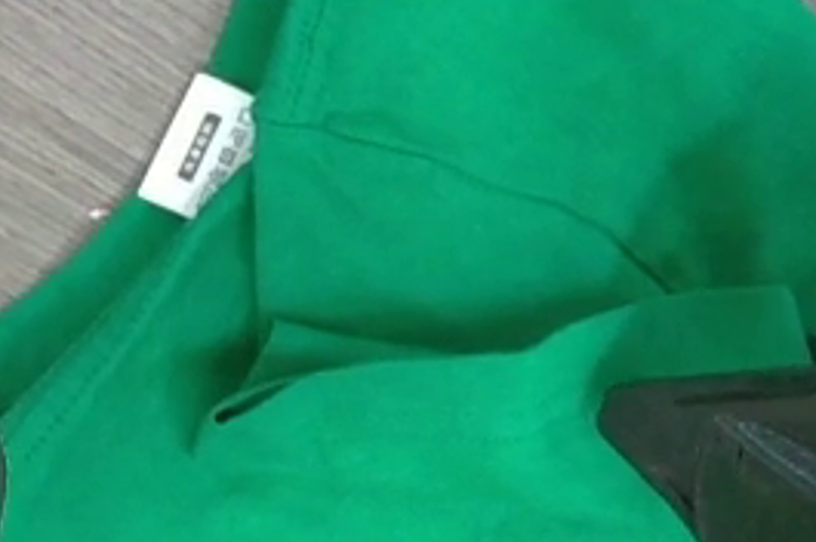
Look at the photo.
**Question:** Compute the position of the white tag relative to the camera in centimetres. Axis convention: x forward, y left, z up.
**Answer:** (26.6, 3.6, 3.6)

